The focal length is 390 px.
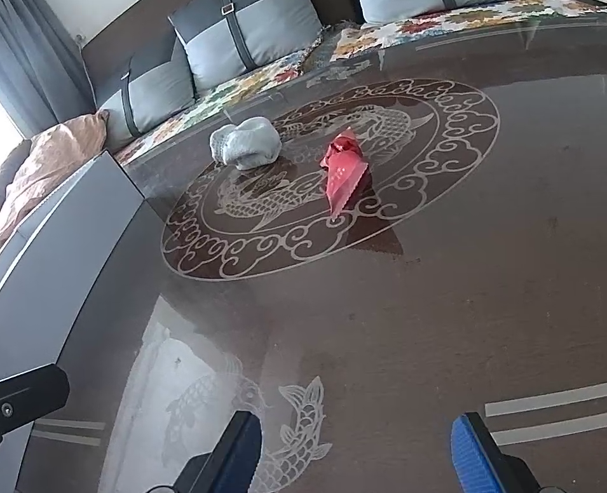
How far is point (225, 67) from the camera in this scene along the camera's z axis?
1.39 metres

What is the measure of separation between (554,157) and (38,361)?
1.654 ft

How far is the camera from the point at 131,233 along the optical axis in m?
0.49

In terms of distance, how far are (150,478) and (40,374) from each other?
0.11 metres

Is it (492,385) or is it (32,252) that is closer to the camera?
(492,385)

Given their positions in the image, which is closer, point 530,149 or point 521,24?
point 530,149

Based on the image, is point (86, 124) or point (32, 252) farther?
point (86, 124)

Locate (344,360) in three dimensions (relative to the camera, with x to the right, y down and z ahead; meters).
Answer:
(0.021, 0.058, 0.193)

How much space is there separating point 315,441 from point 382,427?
0.03 metres

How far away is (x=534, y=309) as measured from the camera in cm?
16.2

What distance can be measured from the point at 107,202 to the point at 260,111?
0.28 meters

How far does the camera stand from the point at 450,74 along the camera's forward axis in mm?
417

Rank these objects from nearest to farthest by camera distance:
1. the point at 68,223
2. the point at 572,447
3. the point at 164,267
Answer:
the point at 572,447
the point at 164,267
the point at 68,223

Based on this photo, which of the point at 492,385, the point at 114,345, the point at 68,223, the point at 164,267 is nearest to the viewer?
the point at 492,385

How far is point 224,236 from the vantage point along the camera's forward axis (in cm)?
34.7

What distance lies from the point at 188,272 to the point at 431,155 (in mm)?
225

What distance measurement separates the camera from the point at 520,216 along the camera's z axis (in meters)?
0.21

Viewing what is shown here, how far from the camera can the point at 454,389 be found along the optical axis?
0.15m

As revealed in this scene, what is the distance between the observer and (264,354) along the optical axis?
22.1 centimetres

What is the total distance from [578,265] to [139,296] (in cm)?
35.3

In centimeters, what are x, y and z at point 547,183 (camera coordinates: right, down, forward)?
(15.6, -4.8, 21.8)

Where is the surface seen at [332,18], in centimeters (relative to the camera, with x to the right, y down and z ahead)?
(7.9, -89.0, 132.9)

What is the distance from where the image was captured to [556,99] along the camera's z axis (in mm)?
291
